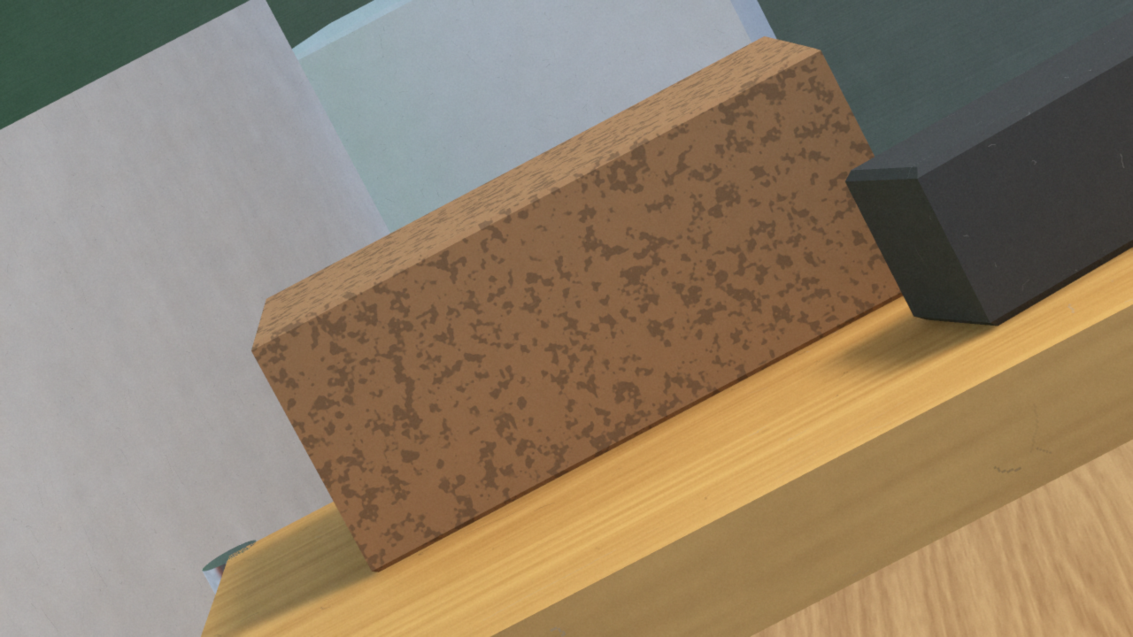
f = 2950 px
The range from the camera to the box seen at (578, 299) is 17.5 inches.
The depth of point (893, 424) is 14.8 inches.
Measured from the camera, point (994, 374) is 14.8 inches away.
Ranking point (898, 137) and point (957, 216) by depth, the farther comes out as point (898, 137).
